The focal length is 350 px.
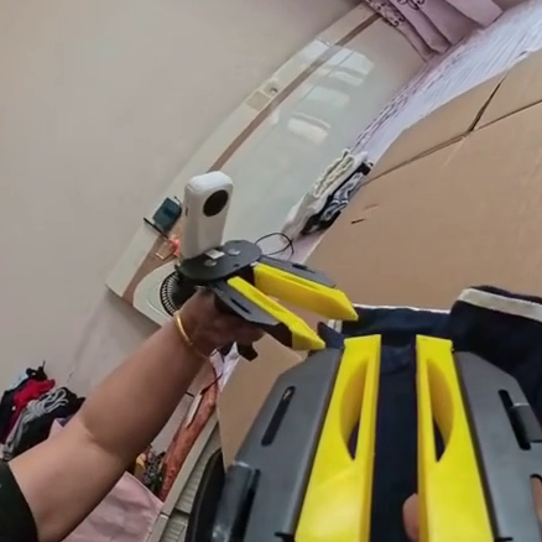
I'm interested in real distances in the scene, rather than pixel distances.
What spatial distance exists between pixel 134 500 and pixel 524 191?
1.891m

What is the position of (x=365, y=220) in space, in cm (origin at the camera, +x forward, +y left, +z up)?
(94.1, -25.2, 14.3)

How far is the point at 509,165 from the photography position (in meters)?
0.448

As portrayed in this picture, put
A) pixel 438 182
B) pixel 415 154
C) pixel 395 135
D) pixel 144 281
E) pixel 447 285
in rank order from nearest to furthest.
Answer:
pixel 447 285 → pixel 438 182 → pixel 415 154 → pixel 395 135 → pixel 144 281

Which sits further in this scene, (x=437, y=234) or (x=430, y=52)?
(x=430, y=52)

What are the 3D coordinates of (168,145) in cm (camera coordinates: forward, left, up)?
(225.6, 68.5, 80.7)

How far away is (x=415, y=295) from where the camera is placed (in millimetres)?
456

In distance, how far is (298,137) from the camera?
87.61 inches

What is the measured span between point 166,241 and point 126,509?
1.446 meters

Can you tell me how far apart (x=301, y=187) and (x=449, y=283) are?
1865mm

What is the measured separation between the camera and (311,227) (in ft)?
5.122

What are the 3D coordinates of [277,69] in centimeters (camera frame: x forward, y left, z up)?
(232.7, 4.0, 139.6)

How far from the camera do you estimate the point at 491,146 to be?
0.550 metres

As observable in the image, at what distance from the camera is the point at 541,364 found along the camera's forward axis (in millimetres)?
177

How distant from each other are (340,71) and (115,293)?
2.047m

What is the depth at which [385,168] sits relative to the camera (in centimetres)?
116.2

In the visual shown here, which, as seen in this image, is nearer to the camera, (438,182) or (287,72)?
(438,182)

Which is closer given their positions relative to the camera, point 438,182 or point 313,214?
point 438,182

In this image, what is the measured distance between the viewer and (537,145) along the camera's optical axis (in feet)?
1.350

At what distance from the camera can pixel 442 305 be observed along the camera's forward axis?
378 mm

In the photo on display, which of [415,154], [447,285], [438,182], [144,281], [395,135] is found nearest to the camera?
[447,285]

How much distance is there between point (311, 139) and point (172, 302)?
132.7cm

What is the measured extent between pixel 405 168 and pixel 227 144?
1.521 meters
